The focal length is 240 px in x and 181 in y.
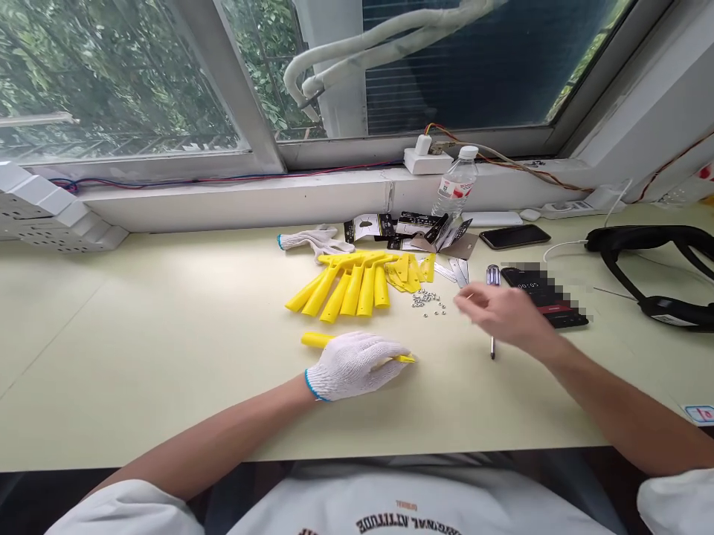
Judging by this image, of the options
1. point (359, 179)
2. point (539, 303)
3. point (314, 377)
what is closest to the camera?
point (314, 377)

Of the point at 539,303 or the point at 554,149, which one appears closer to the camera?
the point at 539,303

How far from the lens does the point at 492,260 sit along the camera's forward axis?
50.2 centimetres

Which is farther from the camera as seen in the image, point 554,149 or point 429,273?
point 554,149

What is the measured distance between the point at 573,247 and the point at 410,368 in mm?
505

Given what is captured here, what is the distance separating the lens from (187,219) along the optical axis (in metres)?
0.618

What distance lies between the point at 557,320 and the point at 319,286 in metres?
0.429

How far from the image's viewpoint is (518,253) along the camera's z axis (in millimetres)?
517

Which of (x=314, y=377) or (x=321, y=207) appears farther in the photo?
(x=321, y=207)

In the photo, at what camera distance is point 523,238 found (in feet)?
2.747

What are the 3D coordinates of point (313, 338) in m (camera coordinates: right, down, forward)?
(-0.072, 0.155, 0.393)

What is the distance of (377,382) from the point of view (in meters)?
0.304

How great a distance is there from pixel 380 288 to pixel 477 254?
9.99 inches

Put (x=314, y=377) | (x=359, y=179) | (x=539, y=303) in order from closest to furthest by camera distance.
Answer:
(x=314, y=377)
(x=539, y=303)
(x=359, y=179)

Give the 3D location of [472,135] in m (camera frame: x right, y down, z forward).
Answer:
(0.292, -0.441, 0.591)

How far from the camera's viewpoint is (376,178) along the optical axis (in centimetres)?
54.4

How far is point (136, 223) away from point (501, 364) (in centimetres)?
90.7

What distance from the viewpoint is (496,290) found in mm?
304

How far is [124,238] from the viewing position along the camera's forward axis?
658 millimetres

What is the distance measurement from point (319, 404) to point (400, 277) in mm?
309

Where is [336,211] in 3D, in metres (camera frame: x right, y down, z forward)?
(-0.051, -0.186, 0.600)

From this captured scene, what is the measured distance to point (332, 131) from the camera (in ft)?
2.243

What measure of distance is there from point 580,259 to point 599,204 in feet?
0.799
